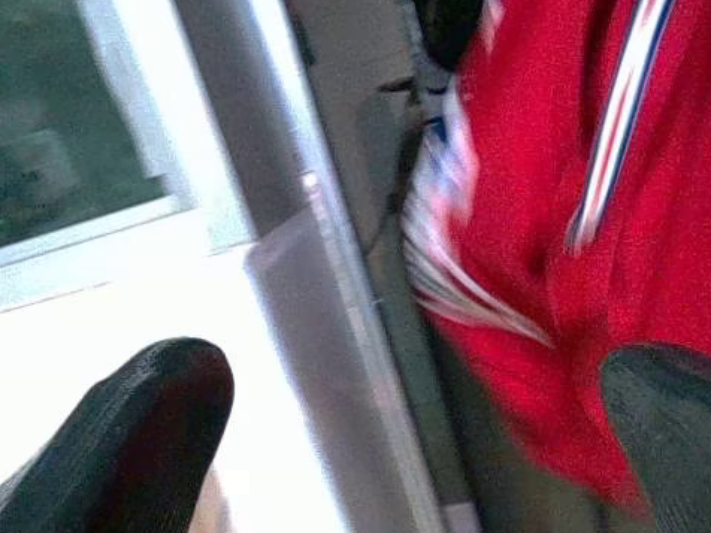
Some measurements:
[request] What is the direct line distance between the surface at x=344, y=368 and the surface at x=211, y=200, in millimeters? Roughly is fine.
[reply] ~122 mm
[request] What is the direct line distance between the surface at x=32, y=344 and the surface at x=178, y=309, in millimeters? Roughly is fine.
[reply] ~93 mm
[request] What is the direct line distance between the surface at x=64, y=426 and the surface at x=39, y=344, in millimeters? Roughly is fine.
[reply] ~274 mm
